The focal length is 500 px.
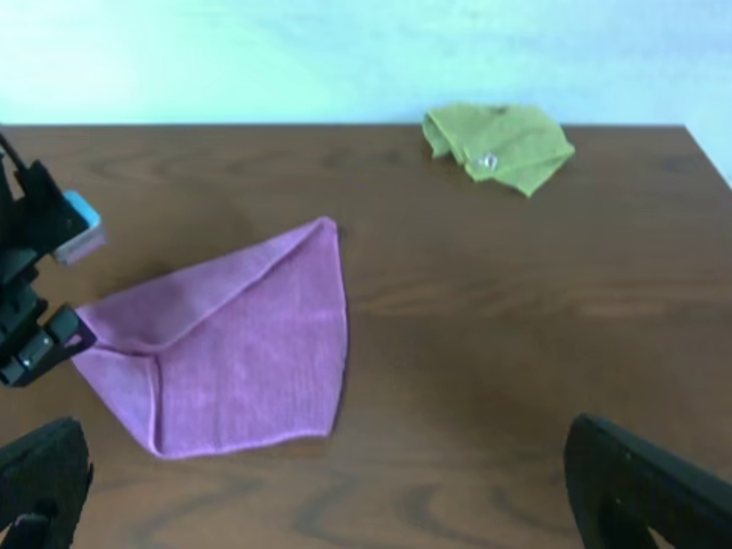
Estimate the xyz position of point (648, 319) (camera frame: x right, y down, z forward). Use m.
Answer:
(0.308, 0.049, 0.571)

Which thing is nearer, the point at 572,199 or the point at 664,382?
the point at 664,382

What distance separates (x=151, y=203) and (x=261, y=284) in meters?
0.210

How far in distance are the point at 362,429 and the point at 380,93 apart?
0.490 meters

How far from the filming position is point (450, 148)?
711 mm

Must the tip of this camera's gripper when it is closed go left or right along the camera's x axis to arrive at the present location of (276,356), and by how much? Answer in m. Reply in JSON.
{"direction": "left", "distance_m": 0.084}

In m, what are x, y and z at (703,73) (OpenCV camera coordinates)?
(0.467, -0.279, 0.729)

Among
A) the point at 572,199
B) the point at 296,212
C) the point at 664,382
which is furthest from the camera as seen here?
the point at 572,199

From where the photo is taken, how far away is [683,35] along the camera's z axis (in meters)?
0.687

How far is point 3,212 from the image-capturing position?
1.010 ft

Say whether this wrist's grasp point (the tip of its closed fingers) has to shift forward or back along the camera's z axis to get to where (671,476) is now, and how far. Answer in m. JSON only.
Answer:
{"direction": "back", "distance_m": 0.022}

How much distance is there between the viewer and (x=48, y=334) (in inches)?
13.17

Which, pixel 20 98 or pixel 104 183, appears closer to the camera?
pixel 104 183

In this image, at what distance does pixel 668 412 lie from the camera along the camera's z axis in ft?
1.657

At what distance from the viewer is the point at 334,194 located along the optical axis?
2.182ft

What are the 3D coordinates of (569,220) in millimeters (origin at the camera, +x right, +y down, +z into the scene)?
(259, -70, 660)

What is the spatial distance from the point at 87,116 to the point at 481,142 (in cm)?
59.9

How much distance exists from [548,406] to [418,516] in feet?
0.554

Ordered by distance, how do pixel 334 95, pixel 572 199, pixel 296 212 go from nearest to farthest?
pixel 296 212 → pixel 572 199 → pixel 334 95

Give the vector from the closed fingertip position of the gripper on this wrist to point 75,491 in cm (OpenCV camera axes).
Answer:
(-4.4, 0.6, -0.8)

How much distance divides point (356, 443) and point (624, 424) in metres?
0.257

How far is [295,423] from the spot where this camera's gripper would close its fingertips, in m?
0.392

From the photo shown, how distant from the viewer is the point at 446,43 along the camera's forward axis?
2.239ft

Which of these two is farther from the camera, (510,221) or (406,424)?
(510,221)

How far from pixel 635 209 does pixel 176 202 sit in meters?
0.605

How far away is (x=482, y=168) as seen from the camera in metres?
0.683

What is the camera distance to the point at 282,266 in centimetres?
58.1
